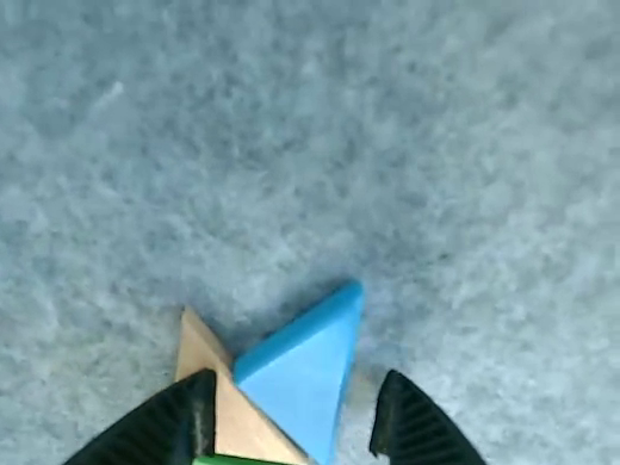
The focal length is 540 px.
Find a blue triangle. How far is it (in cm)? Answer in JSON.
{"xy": [304, 364], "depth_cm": 11.2}
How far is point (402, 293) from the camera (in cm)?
11.3
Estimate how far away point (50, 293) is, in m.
0.122
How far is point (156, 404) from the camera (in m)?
0.107
